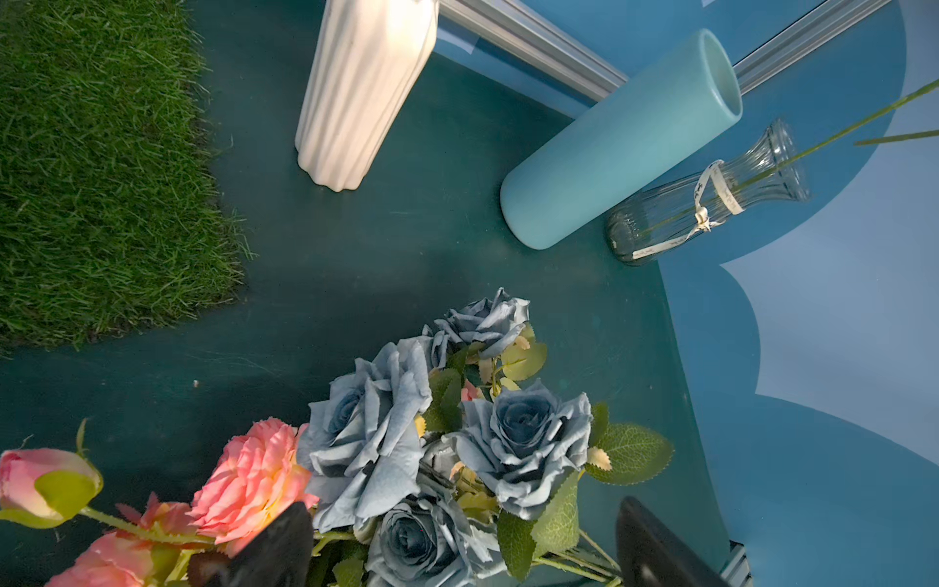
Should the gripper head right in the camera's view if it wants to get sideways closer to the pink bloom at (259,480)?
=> no
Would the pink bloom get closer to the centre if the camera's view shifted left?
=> yes
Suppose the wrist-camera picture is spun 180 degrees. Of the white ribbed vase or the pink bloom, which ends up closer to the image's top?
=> the pink bloom
